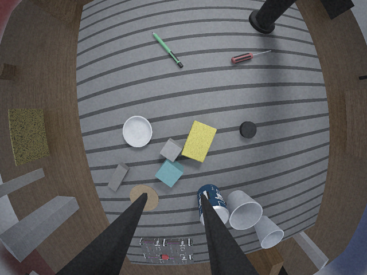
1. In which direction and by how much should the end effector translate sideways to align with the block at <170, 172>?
left: 2.5cm
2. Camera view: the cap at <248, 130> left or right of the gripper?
right
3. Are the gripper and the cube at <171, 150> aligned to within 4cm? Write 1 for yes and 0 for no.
1
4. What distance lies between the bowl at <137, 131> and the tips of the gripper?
28.1cm
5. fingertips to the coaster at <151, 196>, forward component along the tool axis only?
25.1cm
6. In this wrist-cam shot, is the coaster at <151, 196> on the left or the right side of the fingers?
left
